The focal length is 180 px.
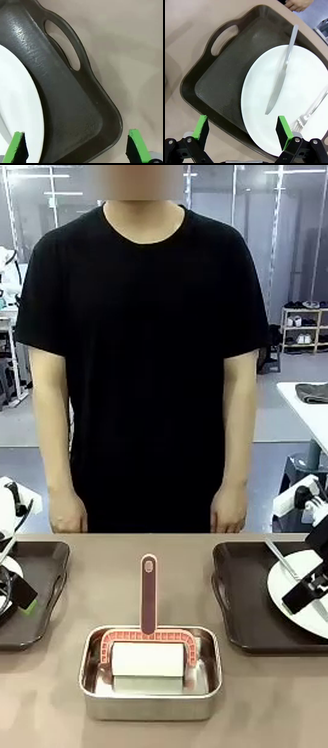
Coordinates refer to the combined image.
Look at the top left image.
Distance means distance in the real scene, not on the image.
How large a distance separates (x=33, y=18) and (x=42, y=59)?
6.7cm

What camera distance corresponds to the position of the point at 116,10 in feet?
0.834

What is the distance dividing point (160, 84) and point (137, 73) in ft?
0.119

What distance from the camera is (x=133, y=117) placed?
0.234 metres

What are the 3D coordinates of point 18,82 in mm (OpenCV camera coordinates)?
(-84, 1, 232)

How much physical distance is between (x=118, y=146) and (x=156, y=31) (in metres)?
0.173

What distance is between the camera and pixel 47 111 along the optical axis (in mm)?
243

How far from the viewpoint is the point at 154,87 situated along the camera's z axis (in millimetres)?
237

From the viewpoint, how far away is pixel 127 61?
0.800 ft

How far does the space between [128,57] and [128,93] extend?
0.050 meters

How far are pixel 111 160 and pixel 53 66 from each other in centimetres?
15.3

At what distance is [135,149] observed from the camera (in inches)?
4.45

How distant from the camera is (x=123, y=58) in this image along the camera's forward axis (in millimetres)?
245

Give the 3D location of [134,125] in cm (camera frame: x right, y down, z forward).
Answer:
(7.2, 6.0, 23.3)

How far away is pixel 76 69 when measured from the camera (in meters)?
0.247

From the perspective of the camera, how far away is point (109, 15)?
254 mm

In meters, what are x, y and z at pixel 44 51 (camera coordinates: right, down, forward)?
(-0.053, -0.044, 0.253)
